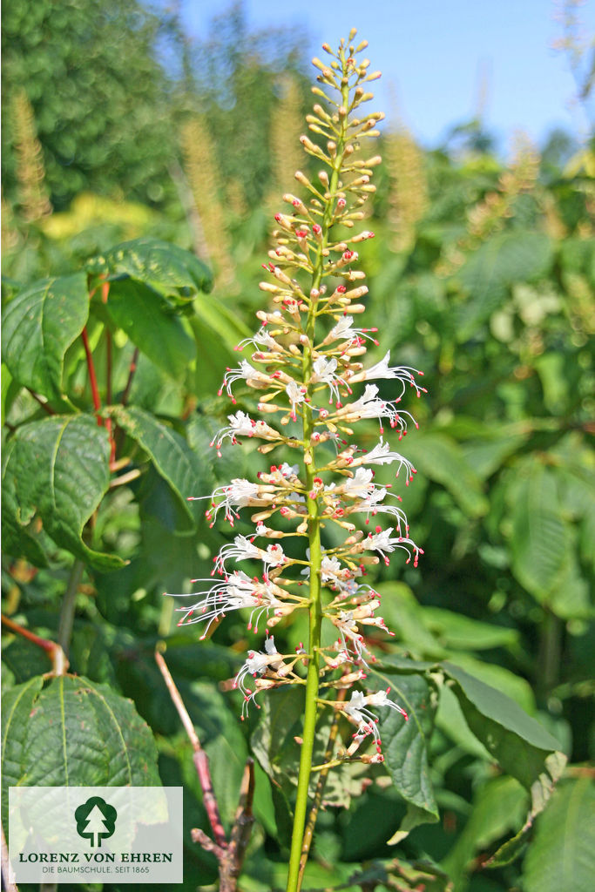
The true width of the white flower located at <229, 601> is 20 millimetres.
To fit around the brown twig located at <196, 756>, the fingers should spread 5 millimetres.
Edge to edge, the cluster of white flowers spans 74 millimetres.
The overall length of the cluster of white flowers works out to 261 millimetres.
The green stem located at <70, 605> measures 6 millimetres across.
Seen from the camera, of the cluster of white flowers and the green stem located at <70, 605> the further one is the green stem.
